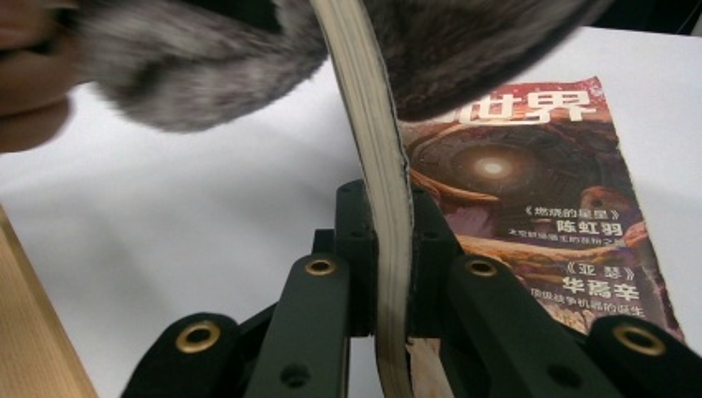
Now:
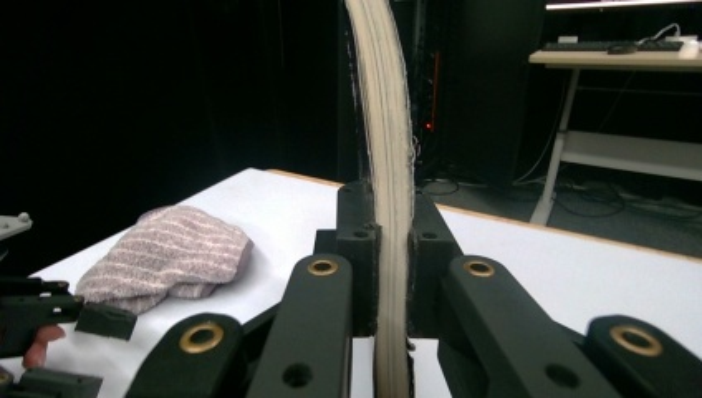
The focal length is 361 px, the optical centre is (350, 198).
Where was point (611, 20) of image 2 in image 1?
out of view
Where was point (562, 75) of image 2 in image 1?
out of view
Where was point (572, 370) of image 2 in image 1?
on the gripper
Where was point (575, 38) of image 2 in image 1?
out of view
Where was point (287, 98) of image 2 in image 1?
out of view
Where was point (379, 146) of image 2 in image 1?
moved
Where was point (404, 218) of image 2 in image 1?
moved
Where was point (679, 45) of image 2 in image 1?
out of view
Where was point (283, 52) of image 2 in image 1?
out of view
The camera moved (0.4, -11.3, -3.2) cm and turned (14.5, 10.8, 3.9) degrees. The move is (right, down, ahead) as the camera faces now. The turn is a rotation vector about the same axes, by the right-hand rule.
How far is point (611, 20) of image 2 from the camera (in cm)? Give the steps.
Same point in image 1: out of view, so can't triangulate
Depth ≈ 144.0 cm
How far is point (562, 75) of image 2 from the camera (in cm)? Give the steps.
Same point in image 1: out of view, so can't triangulate
Depth ≈ 159.9 cm
